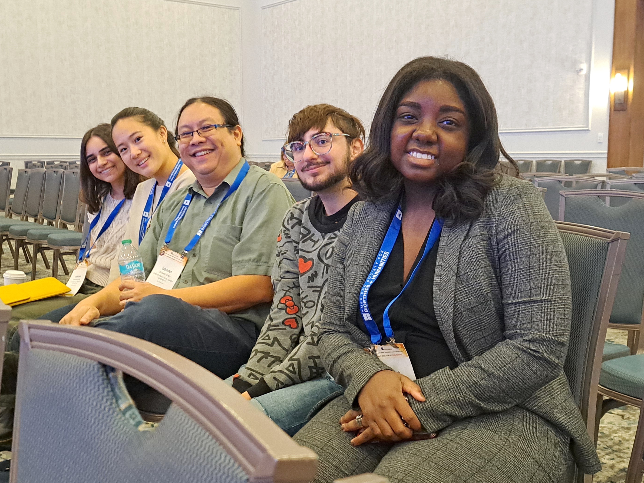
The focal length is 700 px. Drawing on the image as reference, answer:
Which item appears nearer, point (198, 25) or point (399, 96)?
point (399, 96)

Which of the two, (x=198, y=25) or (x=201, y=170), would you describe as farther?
(x=198, y=25)

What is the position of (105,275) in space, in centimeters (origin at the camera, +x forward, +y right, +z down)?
(302, -94, 15)

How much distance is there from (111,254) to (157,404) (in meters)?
1.85

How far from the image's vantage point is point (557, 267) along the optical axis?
135cm

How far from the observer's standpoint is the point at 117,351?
643 millimetres

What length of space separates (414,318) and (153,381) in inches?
36.8

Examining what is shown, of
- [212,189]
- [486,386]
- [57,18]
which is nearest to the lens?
[486,386]

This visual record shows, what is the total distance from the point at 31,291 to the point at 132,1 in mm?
12874

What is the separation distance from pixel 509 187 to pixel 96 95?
536 inches

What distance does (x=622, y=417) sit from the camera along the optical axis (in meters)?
3.00

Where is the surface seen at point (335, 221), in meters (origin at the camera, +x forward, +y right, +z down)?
(1.91, 0.04, -0.05)

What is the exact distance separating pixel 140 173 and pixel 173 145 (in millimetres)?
215

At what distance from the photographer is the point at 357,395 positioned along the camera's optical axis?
4.64 ft

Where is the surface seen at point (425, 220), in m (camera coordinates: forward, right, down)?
(1.52, 0.22, -0.05)

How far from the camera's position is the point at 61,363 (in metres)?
0.73

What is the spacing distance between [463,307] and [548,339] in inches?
6.5

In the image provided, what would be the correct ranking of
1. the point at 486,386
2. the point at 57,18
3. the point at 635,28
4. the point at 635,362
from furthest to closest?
the point at 57,18, the point at 635,28, the point at 635,362, the point at 486,386

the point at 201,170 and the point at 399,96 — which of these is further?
the point at 201,170

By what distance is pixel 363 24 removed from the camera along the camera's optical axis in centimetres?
1323

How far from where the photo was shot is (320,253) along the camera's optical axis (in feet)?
6.11

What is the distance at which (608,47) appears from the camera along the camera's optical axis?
32.5ft

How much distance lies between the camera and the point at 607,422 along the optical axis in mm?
2955
